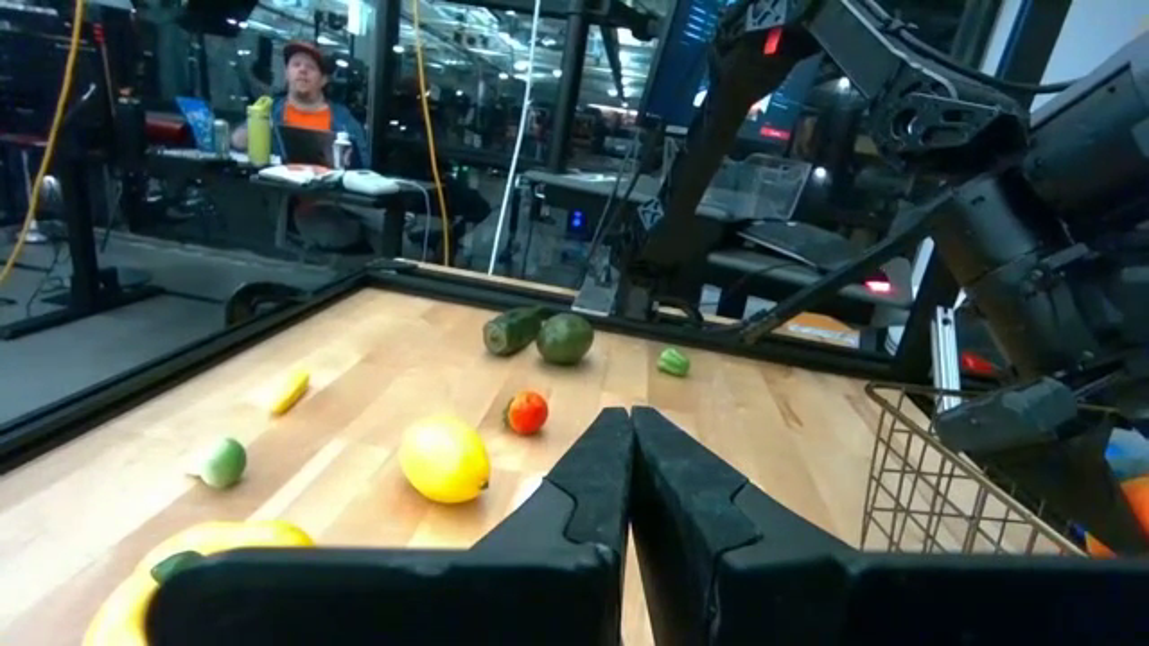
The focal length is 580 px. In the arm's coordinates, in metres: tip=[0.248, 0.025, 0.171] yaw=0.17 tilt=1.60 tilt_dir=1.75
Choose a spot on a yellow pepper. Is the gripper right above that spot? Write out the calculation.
Yellow pepper: at (205, 539)
Where the gripper would land: below the image
Gap right in the image ≈ -0.138 m
Gap up in the image ≈ 0.085 m
Image right, in the arm's axes = (cos(yaw), sin(yaw)) = (cos(0.17), sin(0.17)) = (0.986, 0.169)
Image up, in the arm's axes = (-sin(yaw), cos(yaw)) = (-0.169, 0.986)
Move = gap right × image right + gap up × image up = -0.138 × (0.986, 0.169) + 0.085 × (-0.169, 0.986) = (-0.150, 0.060) m
Goal = tip + move = (0.248, 0.025) + (-0.150, 0.060) = (0.098, 0.085) m
Distance to move = √((-0.150)² + 0.060²) = 0.162 m
Lined up (within 0.02 m)? 0.162 ≥ 0.02, so no
